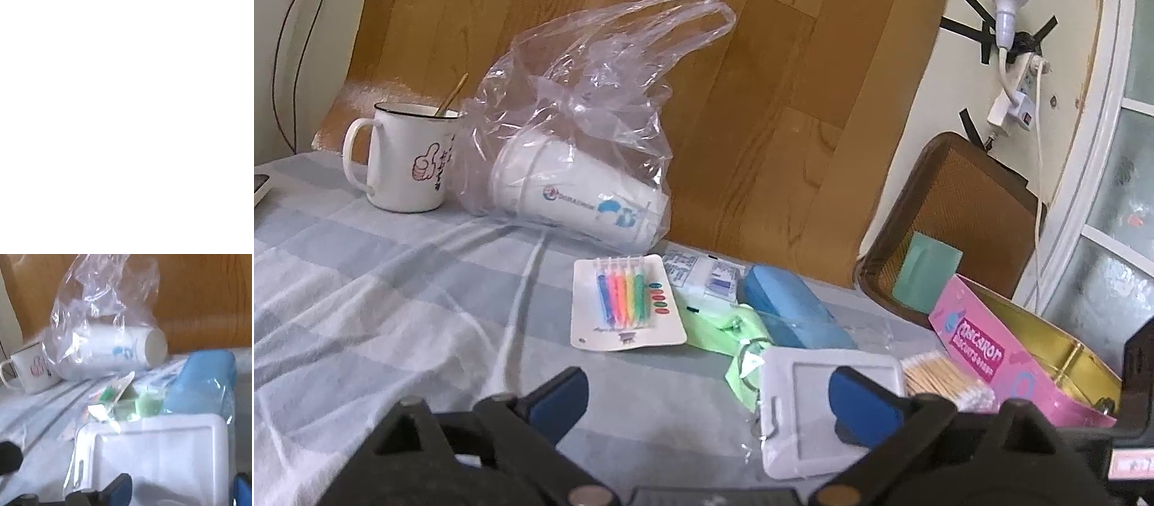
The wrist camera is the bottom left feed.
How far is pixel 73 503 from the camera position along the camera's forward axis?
8.4 centimetres

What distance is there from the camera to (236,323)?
43.5 centimetres

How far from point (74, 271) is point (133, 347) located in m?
0.225

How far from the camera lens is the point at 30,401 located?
0.468 metres

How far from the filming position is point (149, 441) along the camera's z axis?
0.168m

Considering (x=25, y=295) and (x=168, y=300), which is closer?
(x=168, y=300)

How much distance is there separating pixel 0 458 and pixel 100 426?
0.252ft

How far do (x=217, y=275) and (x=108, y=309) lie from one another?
0.192m

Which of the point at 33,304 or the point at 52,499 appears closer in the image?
the point at 52,499

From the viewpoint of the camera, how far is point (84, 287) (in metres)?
0.423

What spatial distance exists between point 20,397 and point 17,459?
39.2 centimetres

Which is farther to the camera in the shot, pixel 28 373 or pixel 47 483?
pixel 28 373

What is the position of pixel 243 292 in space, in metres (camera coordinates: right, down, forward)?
(0.186, -0.150, 0.407)

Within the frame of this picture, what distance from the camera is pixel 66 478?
0.226 metres

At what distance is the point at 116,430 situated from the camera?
7.24 inches

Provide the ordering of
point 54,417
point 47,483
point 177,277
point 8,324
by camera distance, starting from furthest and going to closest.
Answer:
1. point 8,324
2. point 177,277
3. point 54,417
4. point 47,483

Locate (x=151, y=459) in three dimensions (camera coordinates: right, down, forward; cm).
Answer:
(1.5, 4.8, 16.2)

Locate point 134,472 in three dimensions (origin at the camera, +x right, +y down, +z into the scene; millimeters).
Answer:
(5, 57, 164)

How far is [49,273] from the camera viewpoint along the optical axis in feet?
1.960

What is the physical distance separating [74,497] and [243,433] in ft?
0.519

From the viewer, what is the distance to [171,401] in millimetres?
217

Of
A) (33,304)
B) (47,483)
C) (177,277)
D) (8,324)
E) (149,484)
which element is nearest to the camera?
(149,484)

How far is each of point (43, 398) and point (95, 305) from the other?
17.4 centimetres
